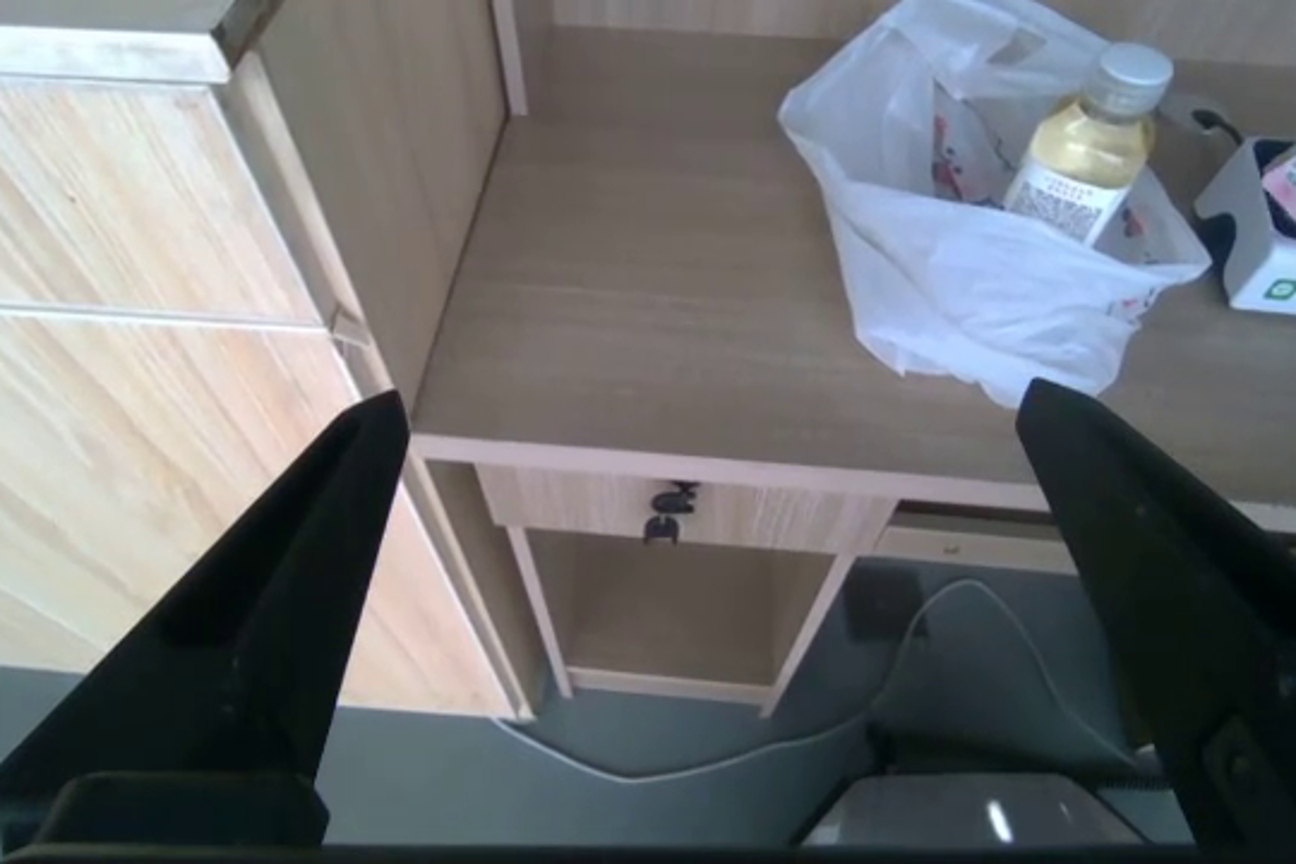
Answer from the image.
**What does the bottle @ (1093,142) measure across? Tell me briefly.**
Something like 0.058 m.

